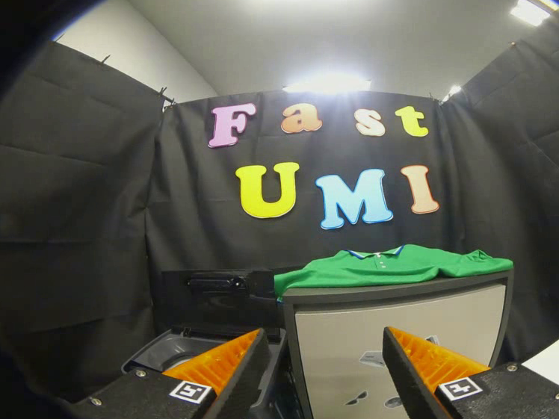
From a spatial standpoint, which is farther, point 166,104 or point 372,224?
point 166,104

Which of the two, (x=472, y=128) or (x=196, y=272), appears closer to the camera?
(x=196, y=272)

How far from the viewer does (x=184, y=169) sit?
1.246m

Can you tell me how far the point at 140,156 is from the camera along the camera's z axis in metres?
1.163

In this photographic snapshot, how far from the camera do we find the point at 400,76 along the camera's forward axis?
93.10 inches

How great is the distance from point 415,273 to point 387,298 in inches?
3.30

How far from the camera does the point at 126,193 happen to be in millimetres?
1040

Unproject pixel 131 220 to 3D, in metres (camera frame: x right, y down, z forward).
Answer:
(-0.730, 0.042, 1.040)

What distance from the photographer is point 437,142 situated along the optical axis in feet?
3.723

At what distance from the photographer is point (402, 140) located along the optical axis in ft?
3.875

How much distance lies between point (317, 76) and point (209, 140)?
6.985 feet

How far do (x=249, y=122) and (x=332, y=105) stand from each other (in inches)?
19.82

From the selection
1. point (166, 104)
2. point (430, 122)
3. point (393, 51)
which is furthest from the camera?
point (393, 51)

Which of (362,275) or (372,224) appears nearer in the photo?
(362,275)

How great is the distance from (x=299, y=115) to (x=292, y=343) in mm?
1336

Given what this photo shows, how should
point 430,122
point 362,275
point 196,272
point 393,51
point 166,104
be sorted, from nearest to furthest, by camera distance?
1. point 362,275
2. point 196,272
3. point 430,122
4. point 166,104
5. point 393,51

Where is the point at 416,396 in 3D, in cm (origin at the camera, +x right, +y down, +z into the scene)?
(5.1, 8.7, 5.8)

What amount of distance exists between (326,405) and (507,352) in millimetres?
986

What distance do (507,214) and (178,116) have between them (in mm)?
1861

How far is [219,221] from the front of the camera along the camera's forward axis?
1.193 meters

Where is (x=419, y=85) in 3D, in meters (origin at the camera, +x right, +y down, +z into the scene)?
(1.689, -1.942, 2.428)

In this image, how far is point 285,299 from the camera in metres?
0.329

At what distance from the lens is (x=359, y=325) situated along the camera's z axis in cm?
30.4
